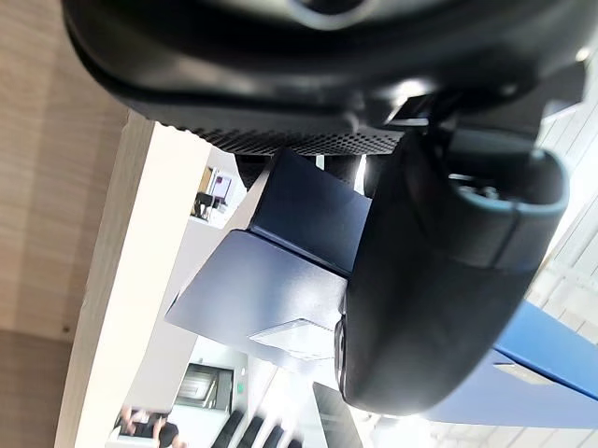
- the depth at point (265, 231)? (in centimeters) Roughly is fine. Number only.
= 7
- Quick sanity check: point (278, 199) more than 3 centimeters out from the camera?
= yes
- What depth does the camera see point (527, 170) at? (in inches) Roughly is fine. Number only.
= 2
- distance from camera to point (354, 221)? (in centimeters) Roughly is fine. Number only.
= 9
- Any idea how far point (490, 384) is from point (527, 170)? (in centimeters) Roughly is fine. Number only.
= 19
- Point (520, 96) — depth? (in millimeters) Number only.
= 45
